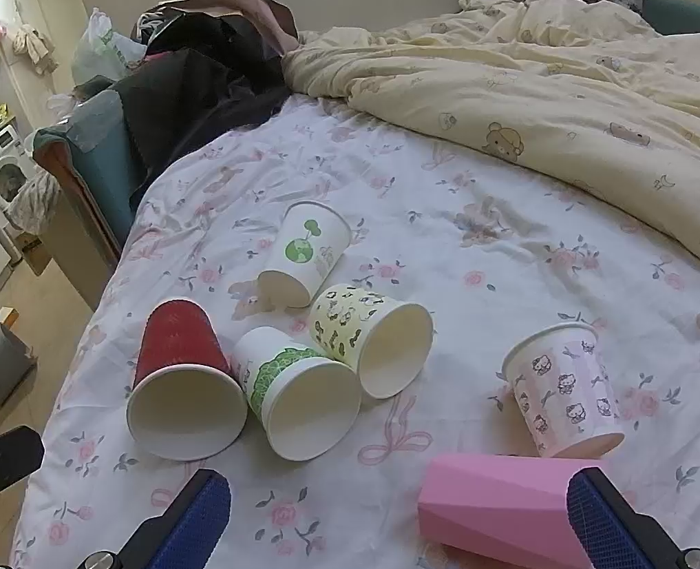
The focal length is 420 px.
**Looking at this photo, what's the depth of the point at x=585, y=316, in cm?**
30 centimeters

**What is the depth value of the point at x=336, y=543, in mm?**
219 millimeters

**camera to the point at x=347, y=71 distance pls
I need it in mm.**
728 millimeters

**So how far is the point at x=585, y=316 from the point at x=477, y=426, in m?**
0.13 meters

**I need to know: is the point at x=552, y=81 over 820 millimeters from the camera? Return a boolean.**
false

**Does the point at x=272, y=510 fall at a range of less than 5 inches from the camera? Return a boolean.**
false

